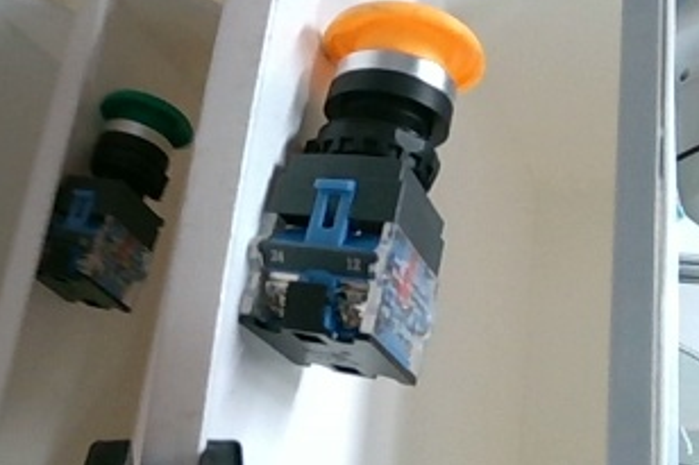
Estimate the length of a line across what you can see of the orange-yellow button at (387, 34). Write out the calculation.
Physical size: about 3.6 cm
Edge pixels: (334, 21), (484, 58)
Size in pixels = sqrt((484 - 334)^2 + (58 - 21)^2) = 154 px
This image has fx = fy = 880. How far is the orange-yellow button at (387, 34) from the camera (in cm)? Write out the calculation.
Depth = focal length * physical size / size in pixels = 880 * 3.6 / 154 = 20.6 cm
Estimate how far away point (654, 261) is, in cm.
21.3
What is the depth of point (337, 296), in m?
0.173
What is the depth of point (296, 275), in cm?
17.7
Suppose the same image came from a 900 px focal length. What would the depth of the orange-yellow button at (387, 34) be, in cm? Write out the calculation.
Depth = focal length * physical size / size in pixels = 900 * 3.6 / 154 = 21.0 cm
